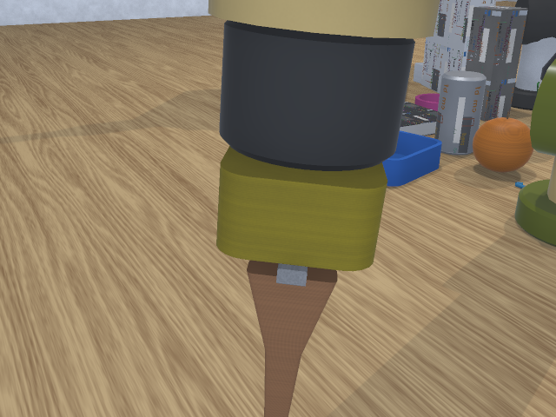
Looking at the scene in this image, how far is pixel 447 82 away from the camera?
2.776 ft

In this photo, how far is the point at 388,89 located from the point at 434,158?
2.102 feet

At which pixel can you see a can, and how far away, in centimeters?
(460, 110), 84.8 centimeters

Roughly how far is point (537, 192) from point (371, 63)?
537 millimetres

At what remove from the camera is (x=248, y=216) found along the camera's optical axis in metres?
0.19

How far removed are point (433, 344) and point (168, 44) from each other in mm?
1831

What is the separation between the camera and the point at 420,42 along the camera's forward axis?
2114 mm

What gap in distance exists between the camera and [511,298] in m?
0.51

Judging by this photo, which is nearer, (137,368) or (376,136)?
(376,136)

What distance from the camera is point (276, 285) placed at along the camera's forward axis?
20.4 cm

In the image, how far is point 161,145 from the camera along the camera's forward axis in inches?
36.47

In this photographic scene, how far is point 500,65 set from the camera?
103.4 cm

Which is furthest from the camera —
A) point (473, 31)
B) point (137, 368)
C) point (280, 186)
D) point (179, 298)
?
point (473, 31)

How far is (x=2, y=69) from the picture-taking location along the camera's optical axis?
62.32 inches

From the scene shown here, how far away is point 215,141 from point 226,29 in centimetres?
75.4

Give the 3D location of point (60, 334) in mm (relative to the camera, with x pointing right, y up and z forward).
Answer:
(-179, -104, 457)

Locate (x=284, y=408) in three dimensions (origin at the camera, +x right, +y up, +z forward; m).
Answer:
(0.003, -0.084, 0.231)

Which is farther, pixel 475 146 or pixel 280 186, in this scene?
pixel 475 146
